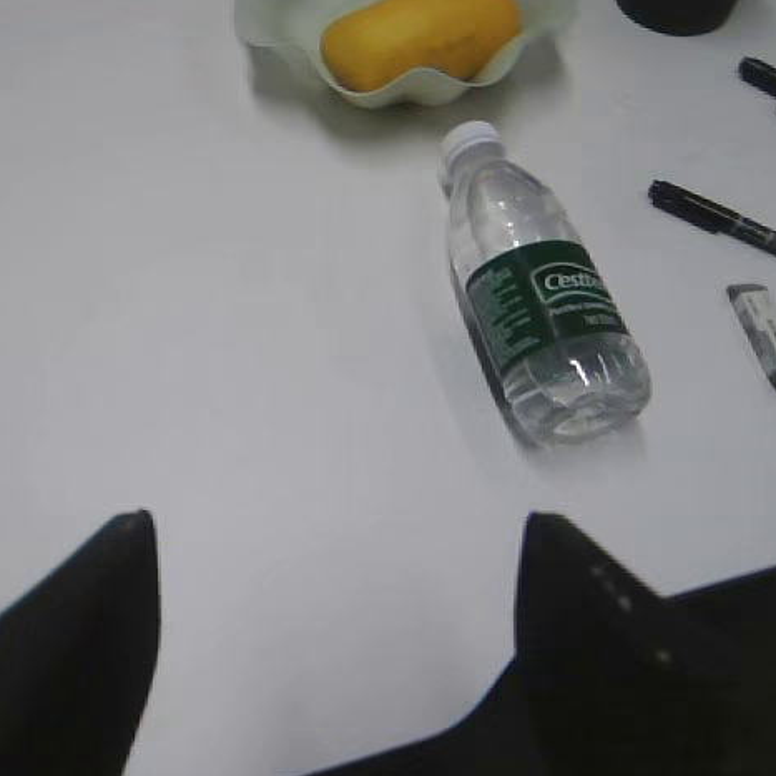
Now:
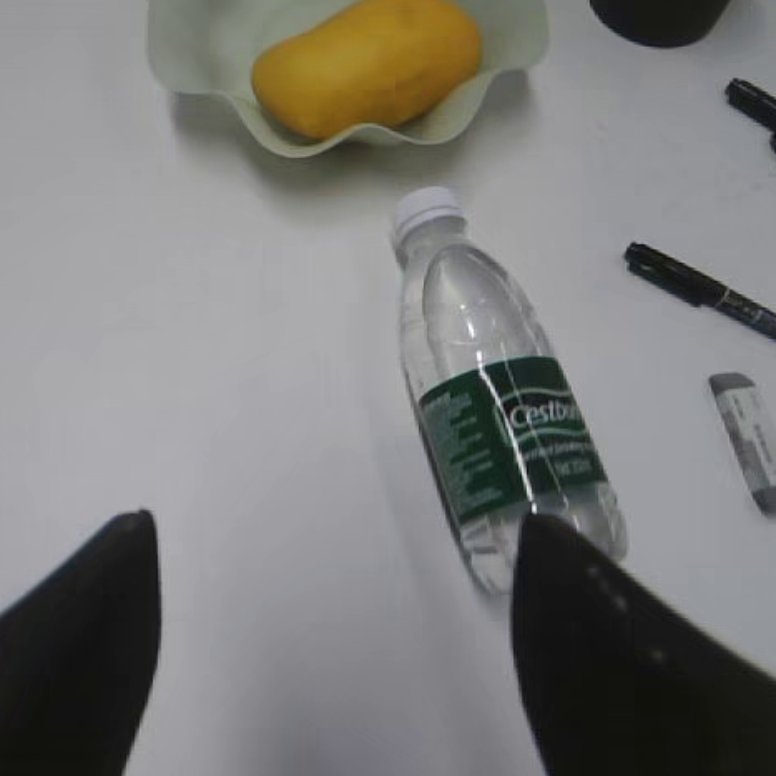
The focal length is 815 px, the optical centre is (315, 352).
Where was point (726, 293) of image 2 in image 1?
[740, 219]
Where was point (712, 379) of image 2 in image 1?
[729, 289]
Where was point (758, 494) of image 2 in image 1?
[772, 375]
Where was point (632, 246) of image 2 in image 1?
[654, 184]
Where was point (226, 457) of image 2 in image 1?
[295, 338]
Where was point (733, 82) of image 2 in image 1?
[745, 60]
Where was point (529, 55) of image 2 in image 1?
[560, 22]
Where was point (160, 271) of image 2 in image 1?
[240, 198]
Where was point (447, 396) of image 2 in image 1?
[490, 272]
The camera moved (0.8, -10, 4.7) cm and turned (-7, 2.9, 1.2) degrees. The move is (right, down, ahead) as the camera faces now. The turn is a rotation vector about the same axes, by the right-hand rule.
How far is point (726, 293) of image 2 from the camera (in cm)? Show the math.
Match in image 1: (740, 219)
Lens distortion: small
Without the rotation = (740, 219) rotated by (7, -2.9, -1.2) degrees = (696, 110)
Parallax in y = 110 − 293 = -183 px
Pixels from centre = 110 − 352 = -242 px
Depth = (focal length × move down − pixels from centre × move ahead) ÷ parallax = (815 × (-10) − (-242) × 4.7) ÷ (-183) = (-8150 − (-1137.4)) ÷ (-183) = -7012.6 ÷ (-183) = 38.3 cm
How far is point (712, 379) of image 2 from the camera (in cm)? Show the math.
Match in image 1: (729, 289)
Lens distortion: small
Without the rotation = (729, 289) rotated by (7, -2.9, -1.2) degrees = (683, 182)
Parallax in y = 182 − 379 = -197 px
Pixels from centre = 182 − 352 = -170 px
Depth = (focal length × move down − pixels from centre × move ahead) ÷ parallax = (815 × (-10) − (-170) × 4.7) ÷ (-197) = (-8150 − (-799)) ÷ (-197) = -7351 ÷ (-197) = 37.3 cm
